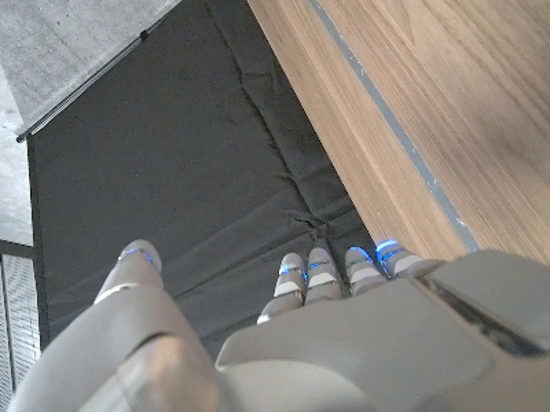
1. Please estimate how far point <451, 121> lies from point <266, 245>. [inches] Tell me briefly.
The straight-line distance between point <451, 121> and point <266, 245> is 19.0 inches.
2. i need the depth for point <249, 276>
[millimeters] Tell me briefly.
From the lens, point <249, 276> is about 653 millimeters away.
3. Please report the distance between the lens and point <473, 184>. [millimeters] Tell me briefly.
Along the camera's viewing axis, point <473, 184> is 221 millimeters out.
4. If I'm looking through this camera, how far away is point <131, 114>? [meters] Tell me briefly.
In this image, the depth of point <131, 114> is roughly 0.889 meters.
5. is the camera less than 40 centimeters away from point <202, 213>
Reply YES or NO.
NO.
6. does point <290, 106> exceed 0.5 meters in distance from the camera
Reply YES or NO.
YES.
